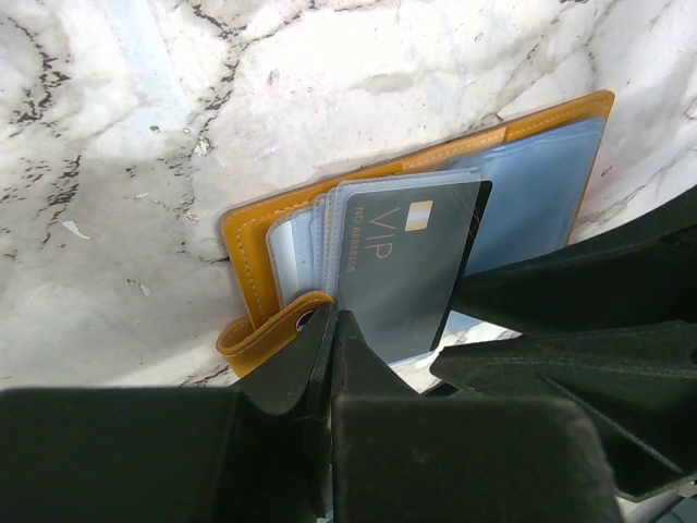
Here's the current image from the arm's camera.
How far is pixel (604, 292) from me, looking through this camera? around 0.16 metres
Along the viewing direction, how far away is pixel (661, 135)? around 0.21 metres
What's the distance between pixel (439, 283) and pixel (204, 186)? around 0.09 metres
Could you check which is nearer to the camera, pixel (204, 186) or pixel (439, 283)? pixel (204, 186)
Which is closer to where the photo was taken from, pixel (156, 226) or pixel (611, 397)? pixel (156, 226)
What's the depth to pixel (184, 171)? around 0.11 metres
